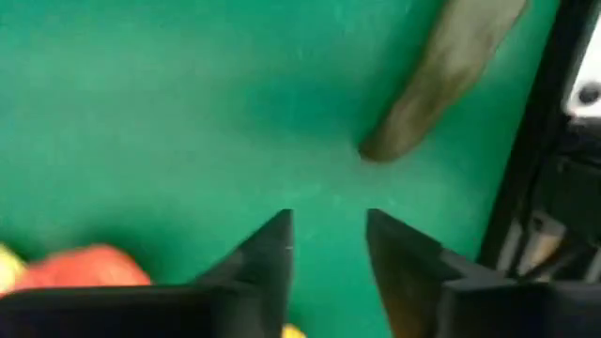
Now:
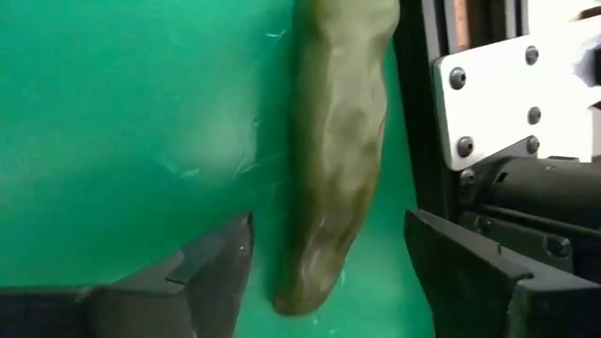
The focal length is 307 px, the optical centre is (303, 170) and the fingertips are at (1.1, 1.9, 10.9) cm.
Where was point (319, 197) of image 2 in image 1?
[426, 64]
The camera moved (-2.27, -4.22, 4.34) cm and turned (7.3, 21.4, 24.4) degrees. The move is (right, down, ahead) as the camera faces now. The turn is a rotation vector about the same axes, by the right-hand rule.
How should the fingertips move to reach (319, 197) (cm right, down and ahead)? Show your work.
Same point in image 1: (426, 64)
Lens distortion: small
With the camera's turn undone = (426, 64) rotated by (-7.3, -21.4, -24.4) degrees = (265, 95)
Parallax in y = 95 - 197 = -102 px
Pixels from centre = 95 - 170 = -75 px
Depth = (focal length * move down - pixels from centre * move ahead) / parallax = (307 * (-4.22) - (-75) * 4.34) / (-102) = (-1295.54 - (-325.5)) / (-102) = -970.04 / (-102) = 9.5 cm
Right of the camera = (x - centre x) * depth / focal length = (319 - 303) * 9.5 / 307 = 0.5 cm
Down from the camera = (y - centre y) * depth / focal length = (197 - 170) * 9.5 / 307 = 0.8 cm
From the fingertips = (right, down, depth) - fingertips = (0.5, 0.8, 9.5) - (1.1, 1.9, 10.9) = (-0.6, -1.1, -1.4) cm
Between the fingers? maybe
